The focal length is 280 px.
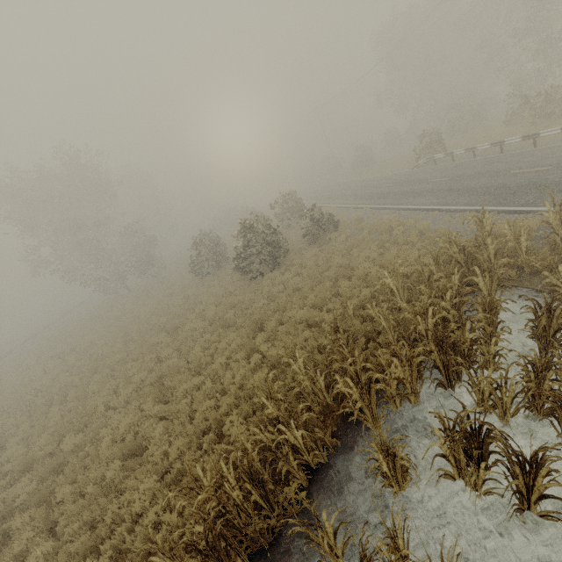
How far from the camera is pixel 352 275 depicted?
12820 millimetres

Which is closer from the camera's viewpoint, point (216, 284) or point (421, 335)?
point (421, 335)

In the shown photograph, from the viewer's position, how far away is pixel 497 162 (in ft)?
54.0

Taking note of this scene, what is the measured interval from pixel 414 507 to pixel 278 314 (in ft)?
27.7

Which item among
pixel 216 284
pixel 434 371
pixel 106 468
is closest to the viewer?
pixel 434 371

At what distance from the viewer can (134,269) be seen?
33.8 meters

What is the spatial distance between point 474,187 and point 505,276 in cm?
903

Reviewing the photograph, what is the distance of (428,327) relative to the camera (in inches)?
269

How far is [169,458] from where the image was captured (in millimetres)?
7645

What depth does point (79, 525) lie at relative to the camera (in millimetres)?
7125

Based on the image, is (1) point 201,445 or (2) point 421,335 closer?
(2) point 421,335

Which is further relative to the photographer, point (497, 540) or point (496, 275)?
point (496, 275)

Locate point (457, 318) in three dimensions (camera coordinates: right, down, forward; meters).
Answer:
(3.59, 0.76, 5.73)

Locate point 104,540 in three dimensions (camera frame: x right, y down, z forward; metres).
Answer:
(-4.18, 6.16, 6.67)

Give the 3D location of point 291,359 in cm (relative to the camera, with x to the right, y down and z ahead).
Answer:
(29, 211, 755)

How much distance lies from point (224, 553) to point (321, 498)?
6.39ft

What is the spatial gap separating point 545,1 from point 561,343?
2863cm

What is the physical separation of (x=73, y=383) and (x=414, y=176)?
27.7 meters

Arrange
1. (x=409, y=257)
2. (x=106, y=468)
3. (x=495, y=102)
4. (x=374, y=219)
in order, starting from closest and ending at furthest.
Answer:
(x=106, y=468) < (x=409, y=257) < (x=374, y=219) < (x=495, y=102)

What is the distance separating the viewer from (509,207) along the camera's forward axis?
443 inches
